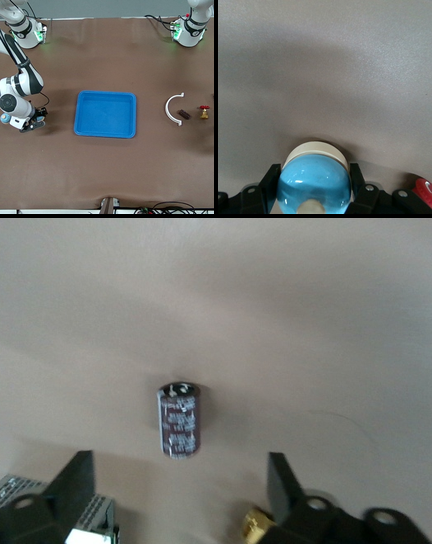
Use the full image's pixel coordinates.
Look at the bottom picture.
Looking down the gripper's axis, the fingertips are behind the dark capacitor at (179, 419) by 0.057m.
